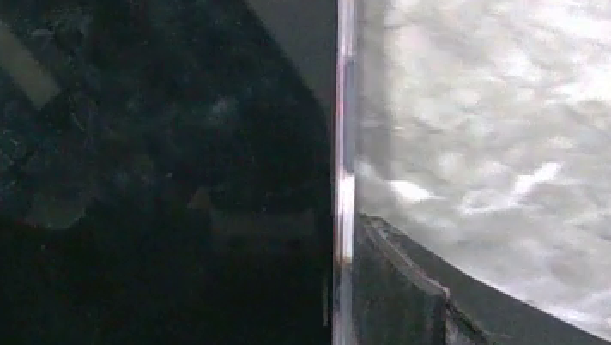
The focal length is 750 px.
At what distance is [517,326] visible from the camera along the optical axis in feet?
0.300

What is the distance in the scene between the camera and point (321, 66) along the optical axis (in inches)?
5.72

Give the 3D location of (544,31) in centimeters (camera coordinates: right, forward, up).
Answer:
(4.6, 15.3, 2.8)

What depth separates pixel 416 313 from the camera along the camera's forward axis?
0.106 metres

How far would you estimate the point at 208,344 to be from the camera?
146 mm

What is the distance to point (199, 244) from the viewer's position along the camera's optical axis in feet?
0.476

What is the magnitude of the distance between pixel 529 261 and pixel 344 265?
37 mm

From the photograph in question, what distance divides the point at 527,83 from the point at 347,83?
0.036 m

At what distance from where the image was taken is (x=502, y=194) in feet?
0.508

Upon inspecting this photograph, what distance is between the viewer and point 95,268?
144 millimetres

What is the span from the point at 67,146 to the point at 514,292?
0.093m

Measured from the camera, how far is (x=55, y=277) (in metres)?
0.144

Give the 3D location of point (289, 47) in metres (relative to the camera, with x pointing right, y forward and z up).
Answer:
(-0.004, 0.145, 0.024)

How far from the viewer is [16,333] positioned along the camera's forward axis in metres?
0.143

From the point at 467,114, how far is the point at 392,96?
1.5 centimetres

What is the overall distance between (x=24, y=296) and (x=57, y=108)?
0.125ft

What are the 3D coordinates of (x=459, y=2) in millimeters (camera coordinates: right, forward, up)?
(30, 155, 34)

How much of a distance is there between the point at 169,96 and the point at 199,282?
0.037 m
